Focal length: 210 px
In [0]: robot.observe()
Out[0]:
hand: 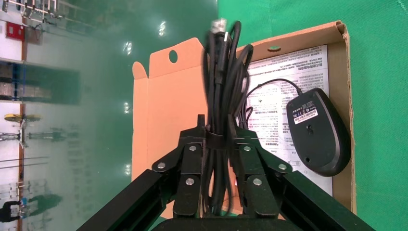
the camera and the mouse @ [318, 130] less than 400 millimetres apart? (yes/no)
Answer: Yes.
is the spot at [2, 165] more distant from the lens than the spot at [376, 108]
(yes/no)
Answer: Yes.
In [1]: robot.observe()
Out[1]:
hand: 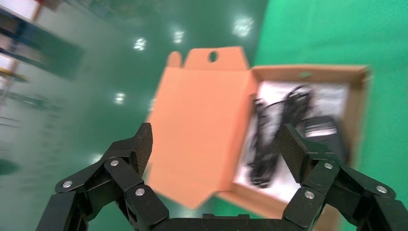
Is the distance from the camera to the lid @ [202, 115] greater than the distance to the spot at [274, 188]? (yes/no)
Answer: Yes.
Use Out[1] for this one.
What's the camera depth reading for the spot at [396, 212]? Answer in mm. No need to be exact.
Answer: Estimated at 82 millimetres.
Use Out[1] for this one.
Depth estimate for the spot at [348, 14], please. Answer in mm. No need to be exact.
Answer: Roughly 351 millimetres from the viewpoint.
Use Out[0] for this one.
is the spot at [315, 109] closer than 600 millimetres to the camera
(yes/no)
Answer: Yes.
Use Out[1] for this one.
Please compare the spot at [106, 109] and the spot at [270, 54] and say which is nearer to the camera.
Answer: The spot at [270, 54] sits closer.
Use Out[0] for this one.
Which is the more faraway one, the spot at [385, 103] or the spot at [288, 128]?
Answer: The spot at [288, 128] is the farther one.
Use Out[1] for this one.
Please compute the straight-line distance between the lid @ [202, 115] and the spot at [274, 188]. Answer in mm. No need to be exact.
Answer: roughly 205 millimetres
